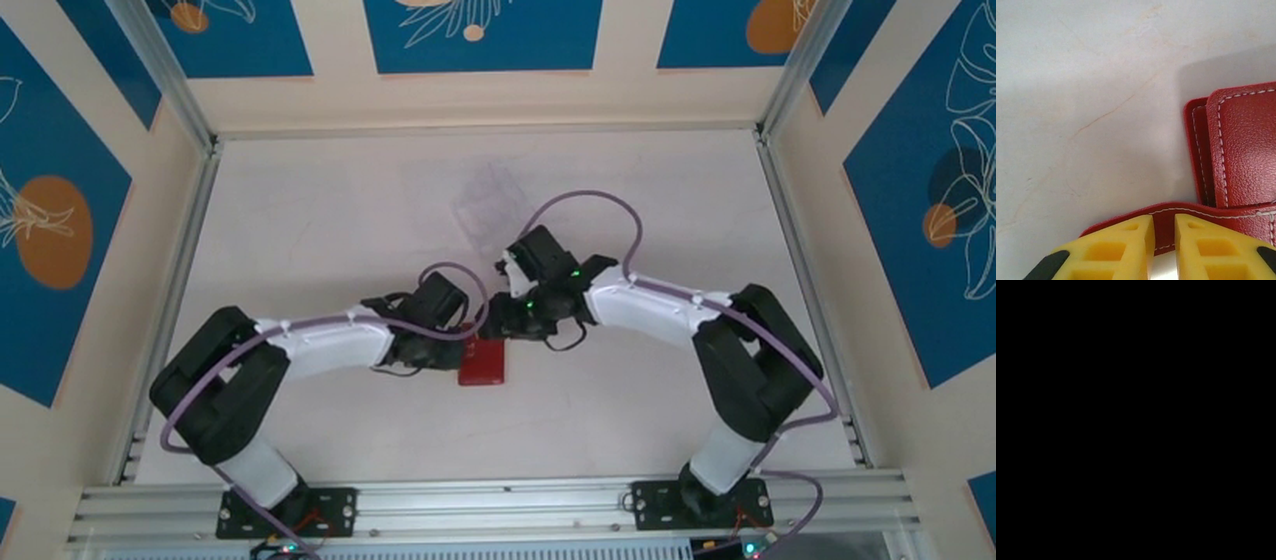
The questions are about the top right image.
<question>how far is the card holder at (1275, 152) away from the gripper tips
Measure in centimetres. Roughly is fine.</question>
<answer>roughly 5 cm</answer>
